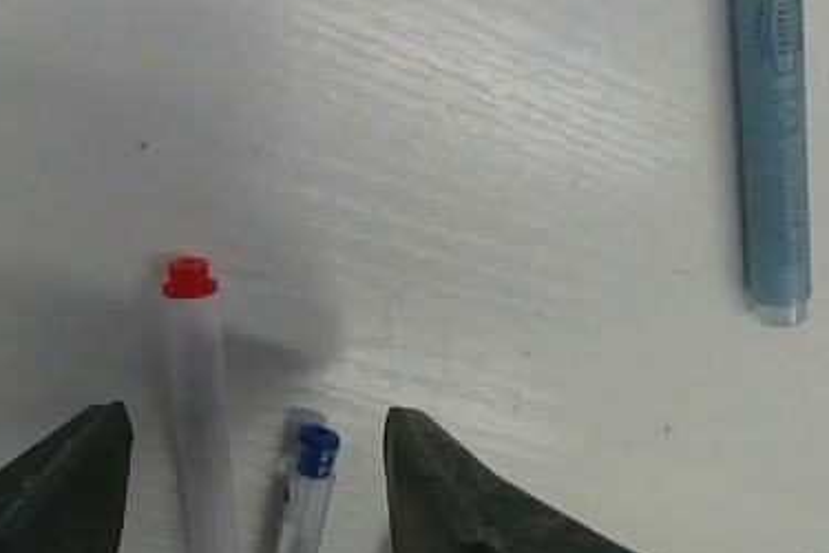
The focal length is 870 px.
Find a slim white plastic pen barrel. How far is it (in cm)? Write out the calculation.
Location: (191, 293)
Opposite edges: (178, 464), (231, 460)
Size in pixels = sqrt((231 - 178)^2 + (464 - 460)^2) = 53 px
Physical size ≈ 1.0 cm
Distance from the camera = focal length * physical size / size in pixels = 870 * 1.0 / 53 = 16.4 cm
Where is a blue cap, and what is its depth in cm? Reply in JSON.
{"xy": [319, 443], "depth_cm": 16.4}
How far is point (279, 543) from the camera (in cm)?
17.4
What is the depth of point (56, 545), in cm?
10.2
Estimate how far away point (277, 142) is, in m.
0.148
